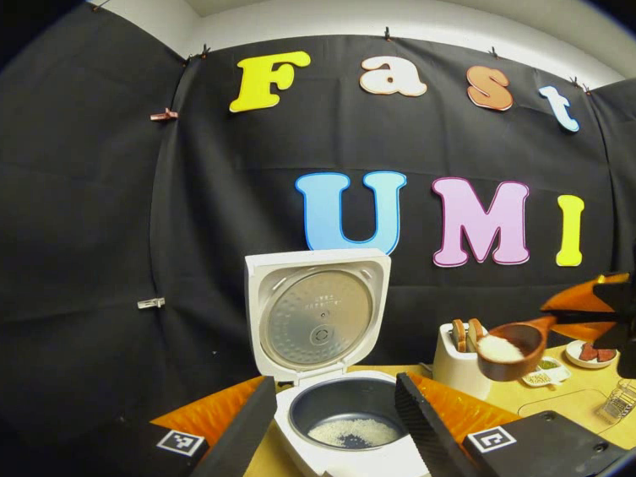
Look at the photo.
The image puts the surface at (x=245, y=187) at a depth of 814 mm.
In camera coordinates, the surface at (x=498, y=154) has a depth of 722 mm.
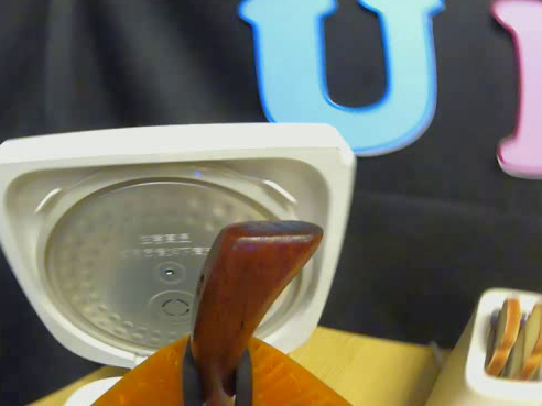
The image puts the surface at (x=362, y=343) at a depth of 548 mm.
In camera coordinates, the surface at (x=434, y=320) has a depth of 598 mm.
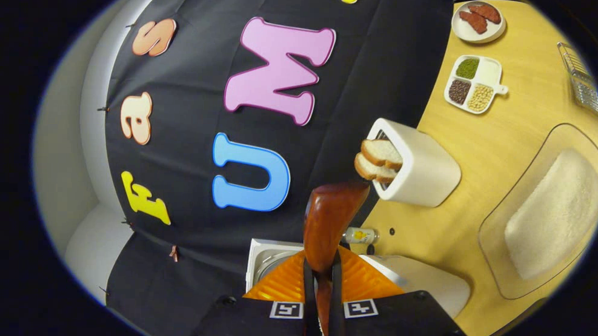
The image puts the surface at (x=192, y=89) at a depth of 555 mm.
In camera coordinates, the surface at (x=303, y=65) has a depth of 513 mm.
